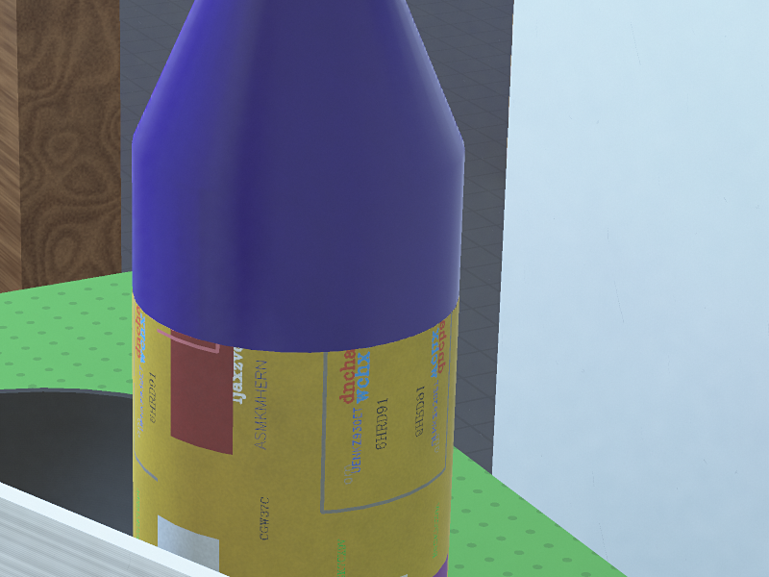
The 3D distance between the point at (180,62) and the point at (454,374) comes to 9.9 cm.
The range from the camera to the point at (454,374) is 66.3 cm.
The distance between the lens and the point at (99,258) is 203.7 cm.
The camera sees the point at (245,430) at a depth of 63.5 cm.
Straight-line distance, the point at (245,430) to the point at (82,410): 24.0 cm.
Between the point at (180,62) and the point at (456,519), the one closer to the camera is the point at (180,62).
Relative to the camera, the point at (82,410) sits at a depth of 86.7 cm.
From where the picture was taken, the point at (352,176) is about 61.6 cm away.
